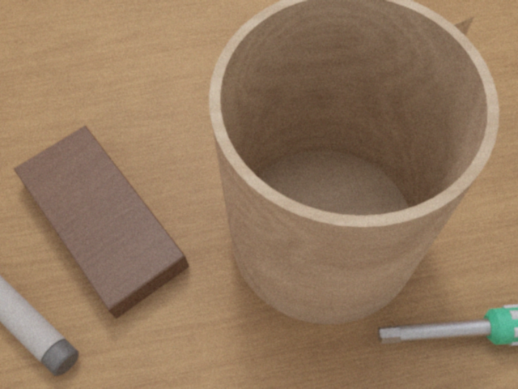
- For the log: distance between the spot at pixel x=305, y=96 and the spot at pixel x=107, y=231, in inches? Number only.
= 5.1
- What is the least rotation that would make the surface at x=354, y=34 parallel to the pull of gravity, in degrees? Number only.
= 0
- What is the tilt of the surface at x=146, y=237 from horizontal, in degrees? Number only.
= 0
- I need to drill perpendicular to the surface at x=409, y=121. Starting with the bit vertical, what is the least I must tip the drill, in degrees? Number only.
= 90
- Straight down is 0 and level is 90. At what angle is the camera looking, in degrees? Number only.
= 26
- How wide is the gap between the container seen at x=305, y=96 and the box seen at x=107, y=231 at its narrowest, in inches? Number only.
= 1.0
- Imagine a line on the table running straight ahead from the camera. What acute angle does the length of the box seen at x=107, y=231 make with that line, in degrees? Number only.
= 36
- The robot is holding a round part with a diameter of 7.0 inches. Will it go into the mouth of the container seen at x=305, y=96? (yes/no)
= no
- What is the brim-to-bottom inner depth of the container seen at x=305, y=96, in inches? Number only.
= 4.9
